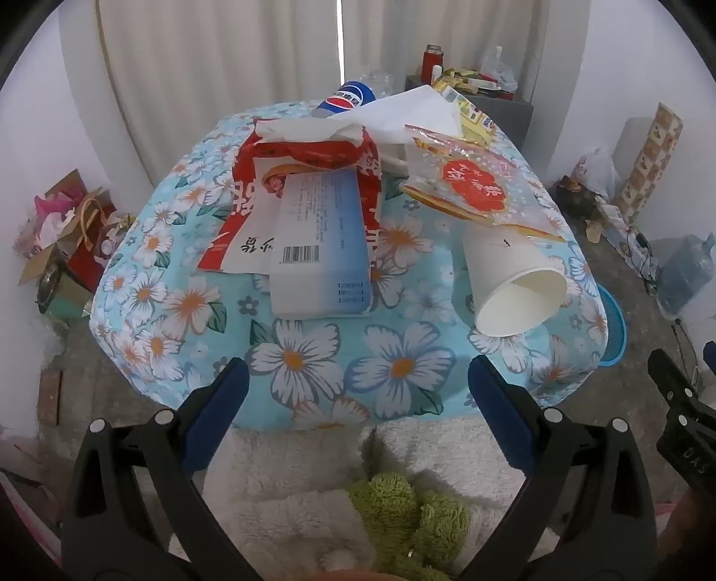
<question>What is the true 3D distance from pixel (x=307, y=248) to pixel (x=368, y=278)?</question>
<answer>Roughly 5.1 cm.</answer>
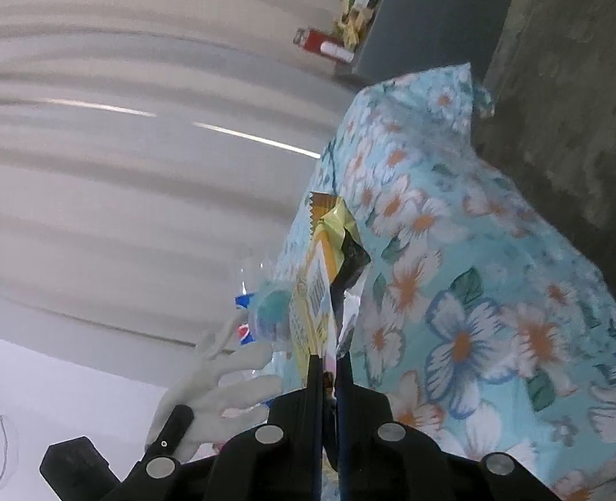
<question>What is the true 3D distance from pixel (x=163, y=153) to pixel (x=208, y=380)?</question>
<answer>Roughly 115.2 cm.</answer>
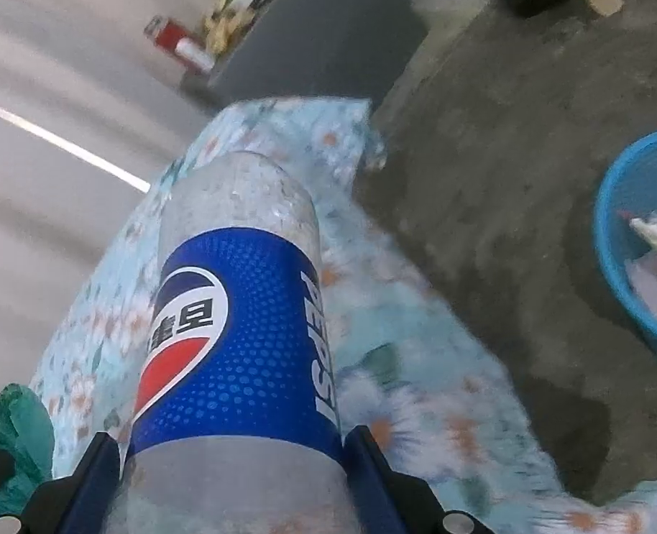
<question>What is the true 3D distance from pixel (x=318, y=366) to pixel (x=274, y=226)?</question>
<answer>Roughly 5.3 cm.</answer>
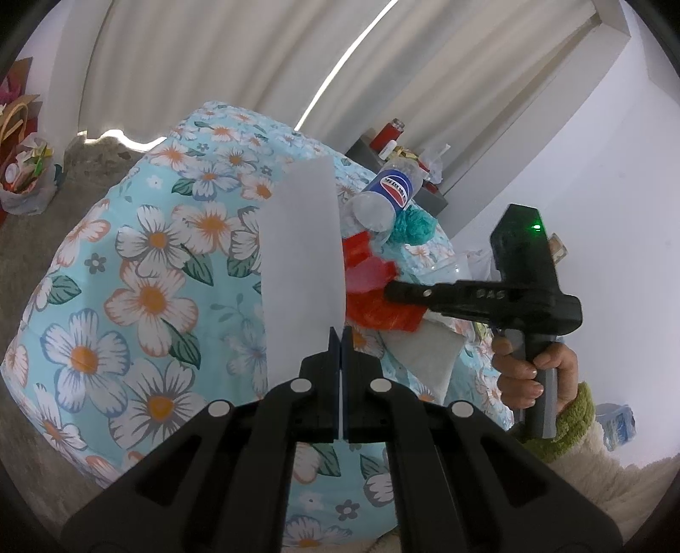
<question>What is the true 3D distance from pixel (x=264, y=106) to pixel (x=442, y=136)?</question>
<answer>Roughly 102.8 cm.</answer>
